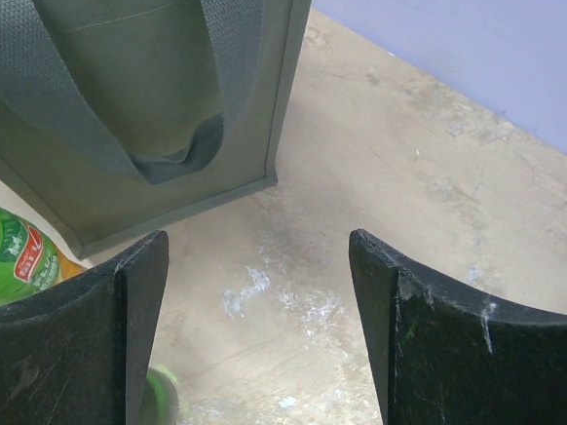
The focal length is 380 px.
I need to center on the plastic bottle. Shift left or right?
1: left
2: right
Answer: 1
Teleop check — nudging the hand 56 mm forward, would it still be short of the bag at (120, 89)?
1: No
2: Yes
Answer: 2
How much more must the gripper move forward for its fingers to be level with the plastic bottle?
1: 76 mm
2: 35 mm
Answer: 2
Left/right offset of the bag with respect to the end effector?
1: 89 mm right
2: 89 mm left
Answer: 2
